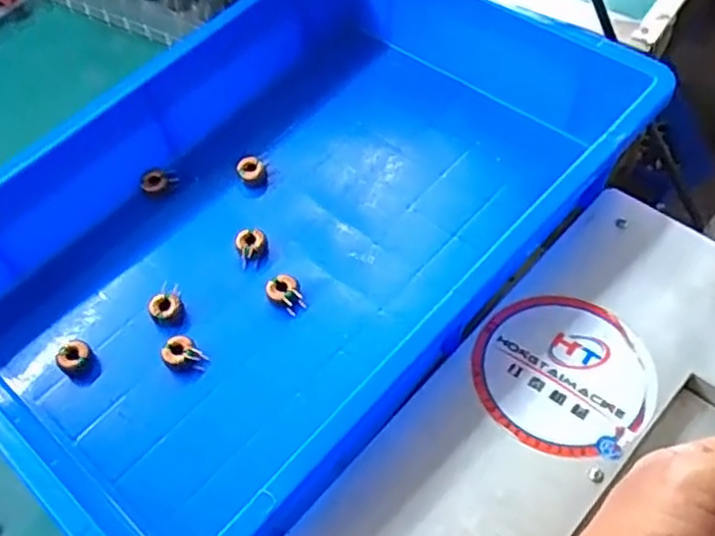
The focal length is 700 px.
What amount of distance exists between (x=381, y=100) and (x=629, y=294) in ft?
0.85

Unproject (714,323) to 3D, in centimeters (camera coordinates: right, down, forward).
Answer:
(20.3, 3.2, 41.0)

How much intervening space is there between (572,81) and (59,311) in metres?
0.39

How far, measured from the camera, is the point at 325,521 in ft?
1.14

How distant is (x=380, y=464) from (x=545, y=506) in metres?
0.09

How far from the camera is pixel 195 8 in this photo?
0.64 metres

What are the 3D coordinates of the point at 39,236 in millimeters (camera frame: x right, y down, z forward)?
(-220, -22, 472)

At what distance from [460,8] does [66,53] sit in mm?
414

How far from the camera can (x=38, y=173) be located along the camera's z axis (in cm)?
45.0

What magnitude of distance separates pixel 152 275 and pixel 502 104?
293mm

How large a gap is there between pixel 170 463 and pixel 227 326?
9.6 centimetres

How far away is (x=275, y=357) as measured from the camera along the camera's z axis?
1.445 feet

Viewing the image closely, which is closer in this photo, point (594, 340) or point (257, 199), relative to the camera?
point (594, 340)

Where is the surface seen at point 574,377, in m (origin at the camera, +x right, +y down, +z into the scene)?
(0.120, 0.061, 0.393)

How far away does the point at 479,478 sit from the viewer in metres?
0.36

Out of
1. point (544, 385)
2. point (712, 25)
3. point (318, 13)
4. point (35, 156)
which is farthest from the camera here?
point (712, 25)

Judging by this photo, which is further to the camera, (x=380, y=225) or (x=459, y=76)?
(x=459, y=76)

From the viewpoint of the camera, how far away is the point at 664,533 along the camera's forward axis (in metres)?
0.28

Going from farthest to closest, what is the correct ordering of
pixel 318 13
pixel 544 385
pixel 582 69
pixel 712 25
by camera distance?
pixel 712 25
pixel 318 13
pixel 582 69
pixel 544 385

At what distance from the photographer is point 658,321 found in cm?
41.2

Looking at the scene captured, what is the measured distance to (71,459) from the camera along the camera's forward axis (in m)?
0.41

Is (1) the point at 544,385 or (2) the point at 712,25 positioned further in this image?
(2) the point at 712,25

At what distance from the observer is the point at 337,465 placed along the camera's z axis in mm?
366
